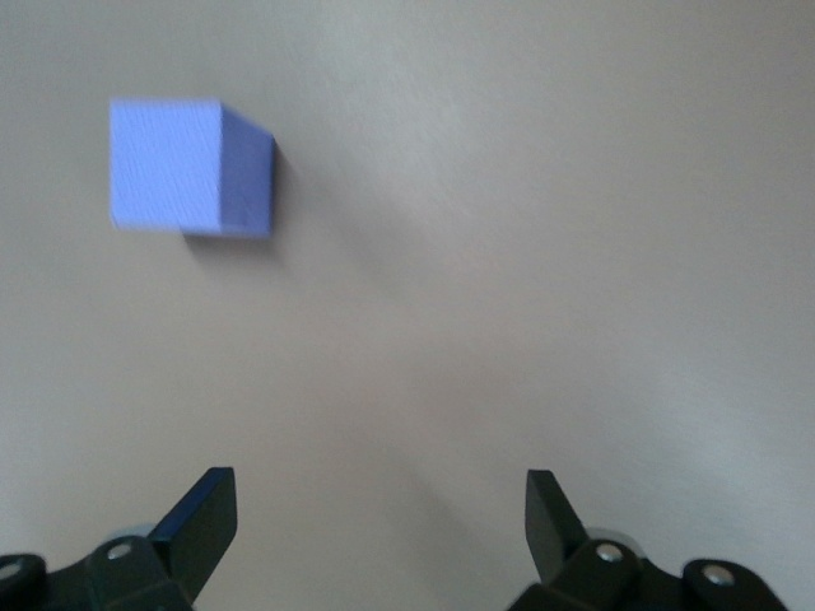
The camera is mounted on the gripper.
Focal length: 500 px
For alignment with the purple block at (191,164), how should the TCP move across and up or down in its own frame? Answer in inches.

Left 3.9in, up 5.0in

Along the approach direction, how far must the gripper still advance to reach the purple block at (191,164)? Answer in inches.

Approx. 3.5in

